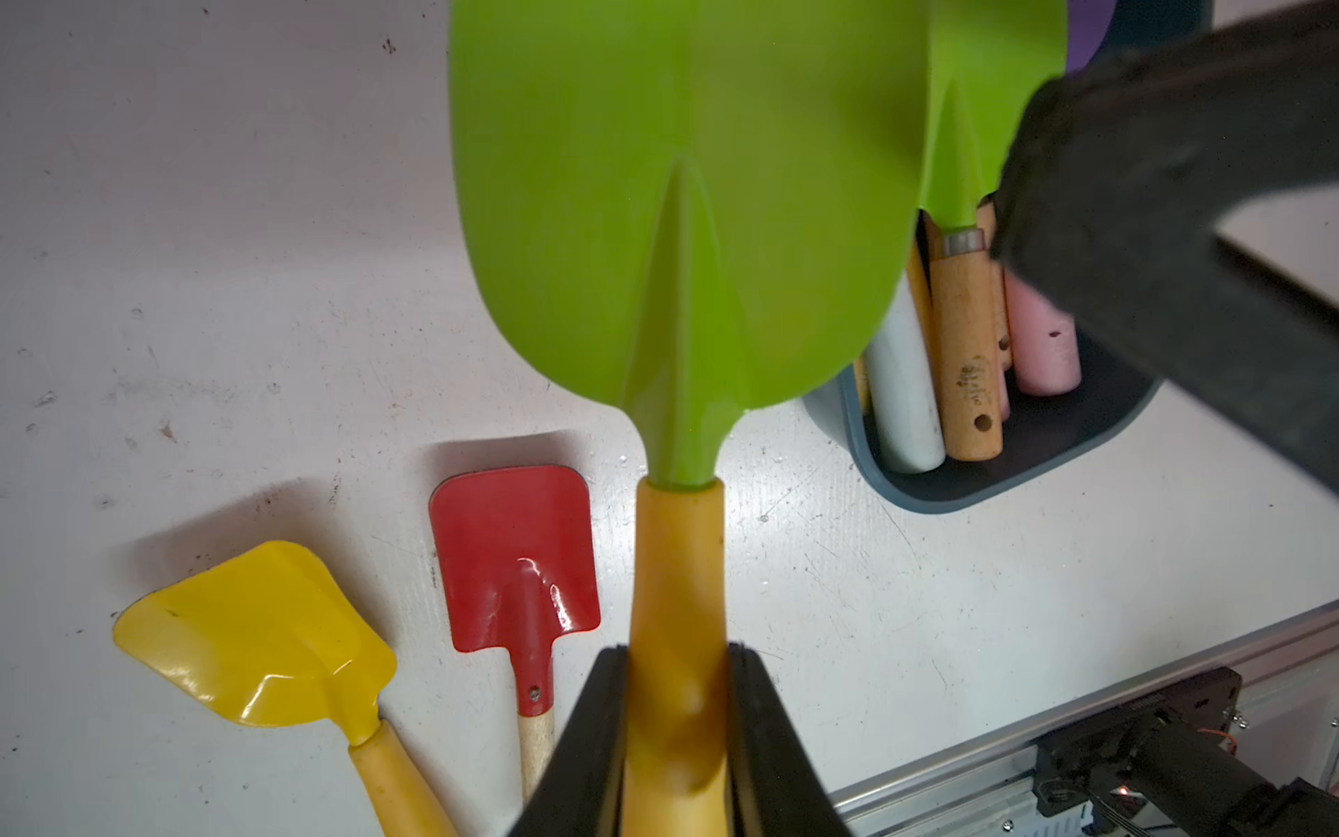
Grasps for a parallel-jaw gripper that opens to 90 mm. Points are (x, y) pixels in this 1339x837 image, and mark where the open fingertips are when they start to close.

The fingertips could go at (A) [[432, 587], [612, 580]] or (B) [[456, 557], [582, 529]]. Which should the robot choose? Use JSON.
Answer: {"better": "A", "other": "too_narrow"}

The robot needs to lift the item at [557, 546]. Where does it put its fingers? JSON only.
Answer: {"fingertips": [[432, 608], [608, 572]]}

